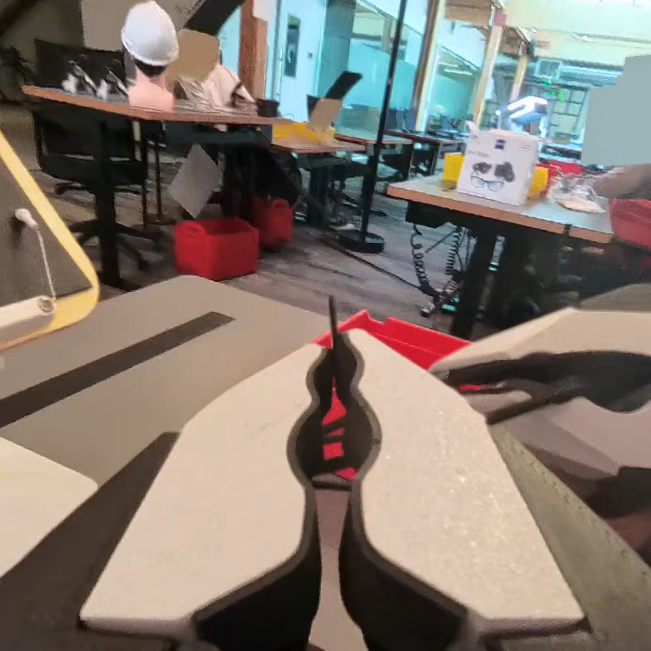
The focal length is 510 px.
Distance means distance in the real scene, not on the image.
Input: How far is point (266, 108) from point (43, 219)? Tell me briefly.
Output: Somewhere around 289.3 cm.
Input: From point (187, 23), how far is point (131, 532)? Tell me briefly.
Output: Just about 291.3 cm.
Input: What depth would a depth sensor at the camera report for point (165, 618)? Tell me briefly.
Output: Close to 6.0 cm.
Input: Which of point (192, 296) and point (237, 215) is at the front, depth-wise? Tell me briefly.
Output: Point (192, 296).
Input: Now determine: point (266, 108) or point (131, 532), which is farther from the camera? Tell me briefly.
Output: point (266, 108)
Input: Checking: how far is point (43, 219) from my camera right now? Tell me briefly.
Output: Estimated at 43.9 cm.
